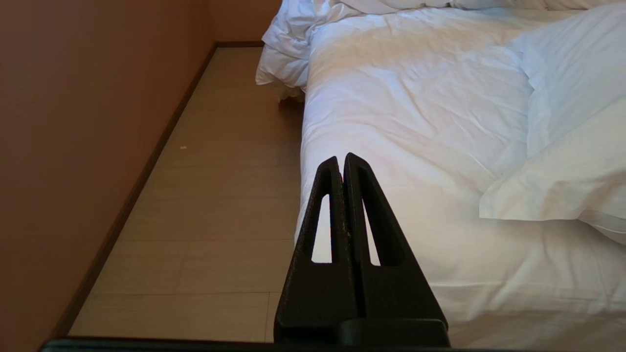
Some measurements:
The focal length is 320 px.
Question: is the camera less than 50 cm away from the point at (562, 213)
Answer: yes

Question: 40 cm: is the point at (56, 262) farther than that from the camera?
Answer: yes

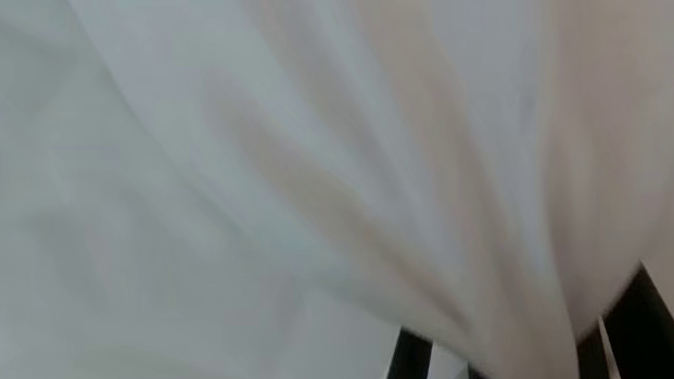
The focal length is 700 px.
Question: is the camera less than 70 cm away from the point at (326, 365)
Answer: yes

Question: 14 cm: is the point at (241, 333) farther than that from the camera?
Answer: yes

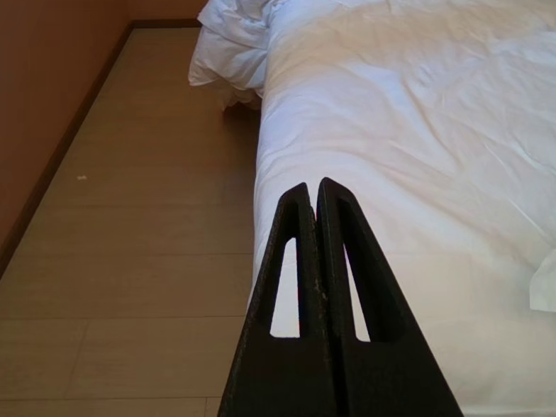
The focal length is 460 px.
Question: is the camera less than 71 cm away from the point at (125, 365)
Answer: no

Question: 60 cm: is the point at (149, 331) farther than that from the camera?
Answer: yes

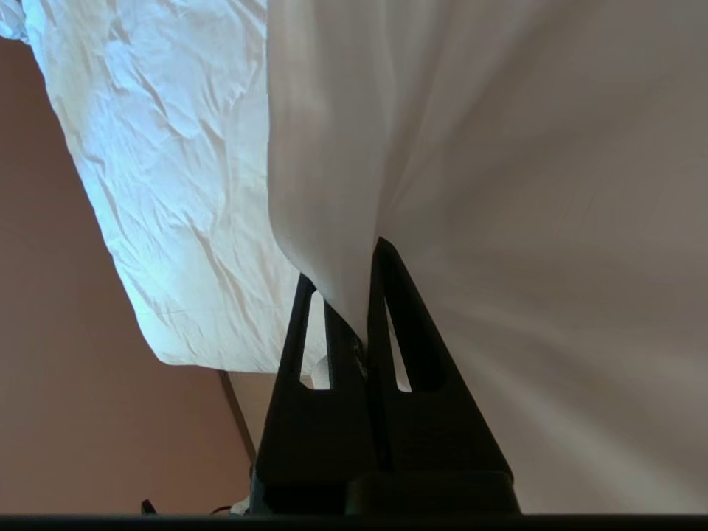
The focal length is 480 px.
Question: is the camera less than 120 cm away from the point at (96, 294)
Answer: no

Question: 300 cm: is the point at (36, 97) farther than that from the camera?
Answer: no

